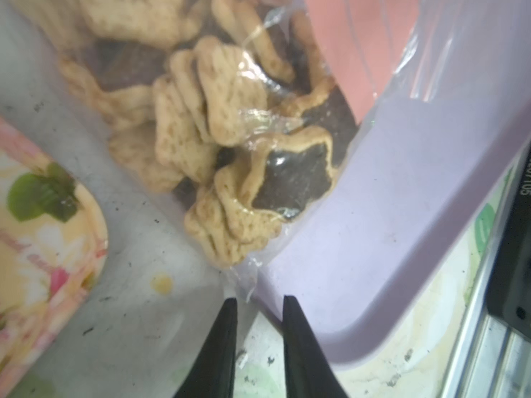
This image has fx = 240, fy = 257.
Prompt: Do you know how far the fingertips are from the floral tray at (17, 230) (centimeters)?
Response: 9.0 cm

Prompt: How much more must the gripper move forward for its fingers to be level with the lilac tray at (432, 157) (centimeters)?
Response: 6.7 cm

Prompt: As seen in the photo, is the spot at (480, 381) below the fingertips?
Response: yes

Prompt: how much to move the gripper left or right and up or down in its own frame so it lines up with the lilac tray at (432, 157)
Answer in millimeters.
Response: right by 99 mm, up by 34 mm

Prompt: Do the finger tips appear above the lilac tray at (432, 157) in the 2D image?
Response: no

